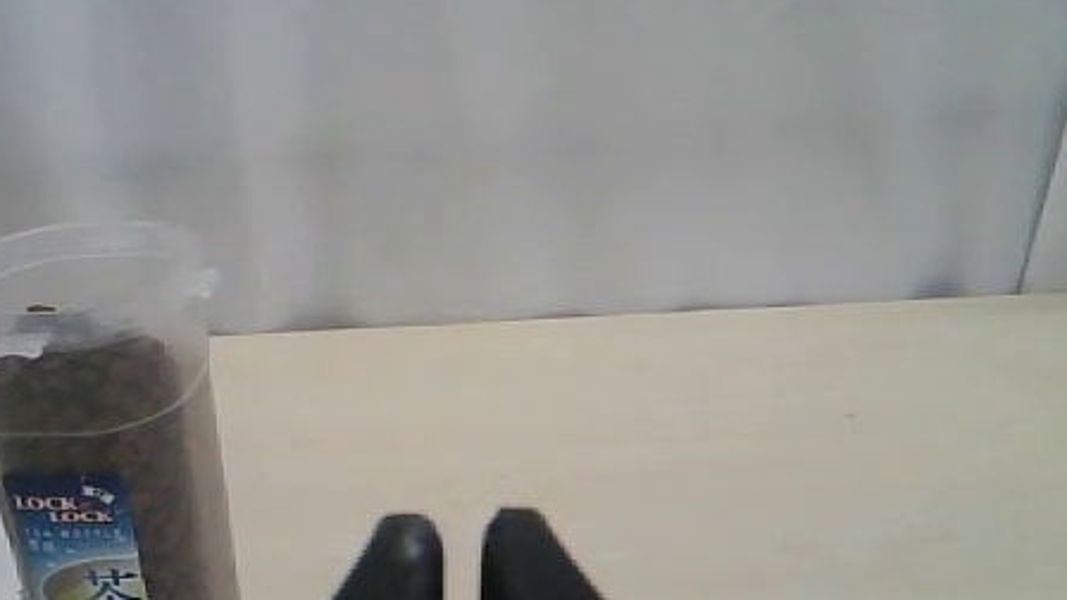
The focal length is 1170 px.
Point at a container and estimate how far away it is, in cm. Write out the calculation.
Pixel: (72, 327)
Opposite edges: (2, 519), (217, 447)
Apparent size = sqrt((217 - 2)^2 + (519 - 447)^2) = 227 px
Actual size ≈ 7.0 cm
Distance = focal length * actual size / apparent size = 1170 * 7.0 / 227 = 36.1 cm
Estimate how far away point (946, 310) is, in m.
0.713
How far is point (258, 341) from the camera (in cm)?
73.7
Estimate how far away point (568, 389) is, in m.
0.649
